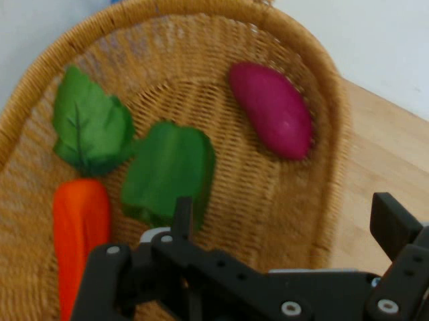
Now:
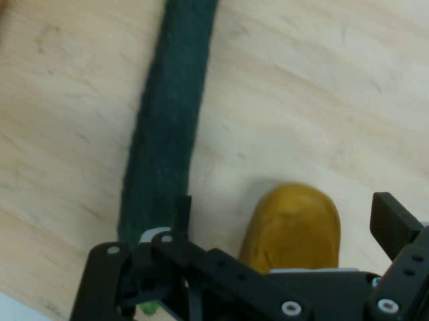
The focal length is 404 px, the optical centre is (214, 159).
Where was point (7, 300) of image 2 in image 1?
out of view
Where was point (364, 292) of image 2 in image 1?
on the gripper
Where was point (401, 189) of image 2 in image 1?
out of view
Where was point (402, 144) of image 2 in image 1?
out of view
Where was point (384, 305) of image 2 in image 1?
on the gripper
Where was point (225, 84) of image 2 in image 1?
out of view
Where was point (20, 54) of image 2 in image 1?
out of view
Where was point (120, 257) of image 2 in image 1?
on the gripper
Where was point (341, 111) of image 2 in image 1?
out of view
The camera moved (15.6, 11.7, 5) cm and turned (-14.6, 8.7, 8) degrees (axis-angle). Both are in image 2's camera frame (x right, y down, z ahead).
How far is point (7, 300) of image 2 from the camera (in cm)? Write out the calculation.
Same point in image 1: out of view, so can't triangulate
Estimated depth ≈ 25.5 cm
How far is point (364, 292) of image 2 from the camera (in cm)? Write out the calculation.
Same point in image 1: it moves with the camera, so can't triangulate
Estimated depth ≈ 10.8 cm
